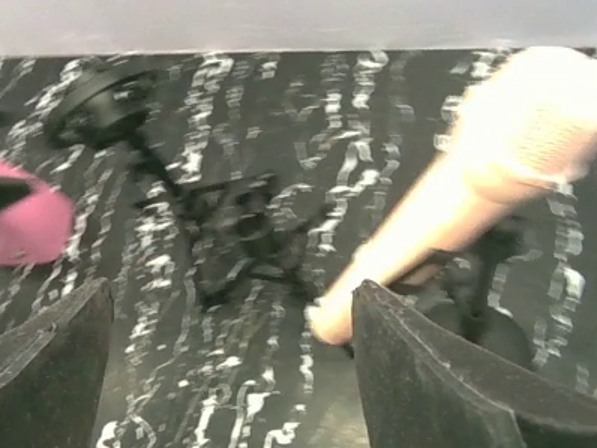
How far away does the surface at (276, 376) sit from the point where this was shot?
23.0 inches.

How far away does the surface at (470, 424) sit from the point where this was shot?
3.1 inches.

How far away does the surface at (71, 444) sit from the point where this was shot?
4.4 inches.

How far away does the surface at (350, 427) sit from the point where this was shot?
21.6 inches.

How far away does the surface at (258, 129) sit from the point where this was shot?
28.8 inches.

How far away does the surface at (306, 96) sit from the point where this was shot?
29.1 inches.

